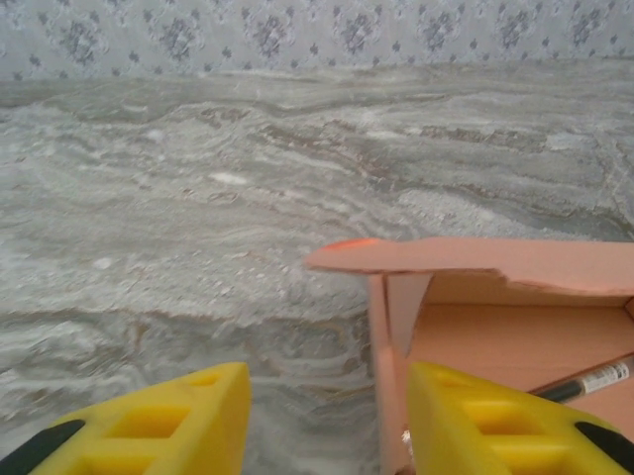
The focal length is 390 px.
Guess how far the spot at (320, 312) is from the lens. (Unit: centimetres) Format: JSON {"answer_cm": 21.7}
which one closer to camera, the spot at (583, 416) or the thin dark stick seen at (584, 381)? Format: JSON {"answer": "spot at (583, 416)"}
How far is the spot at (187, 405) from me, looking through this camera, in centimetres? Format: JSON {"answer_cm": 7.0}
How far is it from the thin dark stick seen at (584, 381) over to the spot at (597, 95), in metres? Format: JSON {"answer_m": 0.418}
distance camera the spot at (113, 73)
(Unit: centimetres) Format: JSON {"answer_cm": 49.7}
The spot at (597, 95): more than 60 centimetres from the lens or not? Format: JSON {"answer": false}
